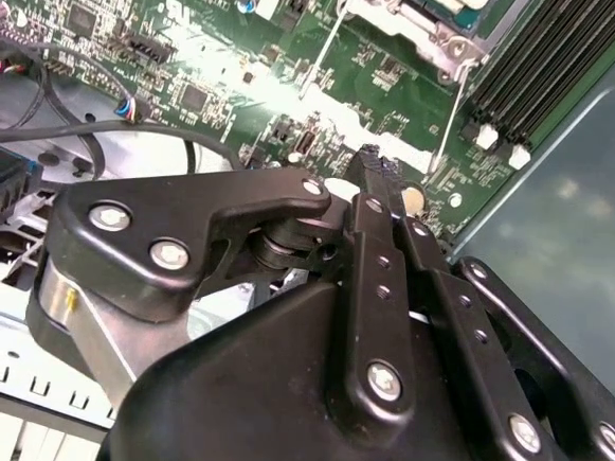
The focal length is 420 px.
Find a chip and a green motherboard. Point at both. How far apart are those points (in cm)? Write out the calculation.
Chip: pixel (80, 21), depth ≈ 19.2 cm
Green motherboard: pixel (229, 82), depth ≈ 20.4 cm
Offset across the image ≈ 7.0 cm
Depth offset = 20.4 - 19.2 = 1.2 cm
Total distance = √(offset across the image² + depth offset²) = √(7.0² + 1.2²) = 7.1 cm
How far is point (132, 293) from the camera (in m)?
0.065
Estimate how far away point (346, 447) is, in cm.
5.8
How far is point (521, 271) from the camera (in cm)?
18.9
